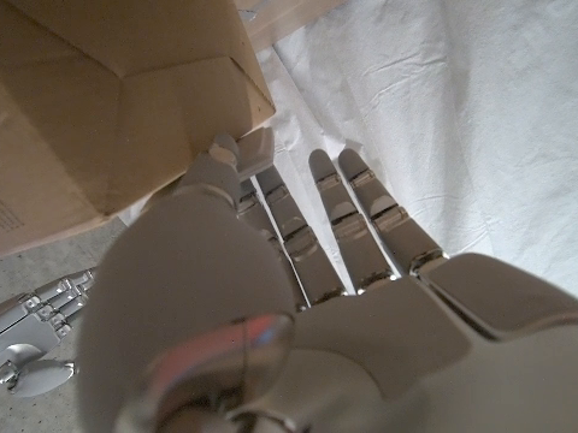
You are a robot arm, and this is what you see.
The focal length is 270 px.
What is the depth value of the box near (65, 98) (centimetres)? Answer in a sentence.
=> The distance between the lens and the box near (65, 98) is 9.4 cm.
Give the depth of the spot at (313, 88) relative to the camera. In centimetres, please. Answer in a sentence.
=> Looking through the camera, the spot at (313, 88) is about 57.0 cm away.
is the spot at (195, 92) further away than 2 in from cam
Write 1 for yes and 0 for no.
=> 1
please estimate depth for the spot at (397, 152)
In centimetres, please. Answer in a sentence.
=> From where the picture was taken, the spot at (397, 152) is about 57.6 cm away.
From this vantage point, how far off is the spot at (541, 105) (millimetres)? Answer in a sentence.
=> In camera coordinates, the spot at (541, 105) has a depth of 462 mm.
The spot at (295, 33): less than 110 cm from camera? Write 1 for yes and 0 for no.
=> 1
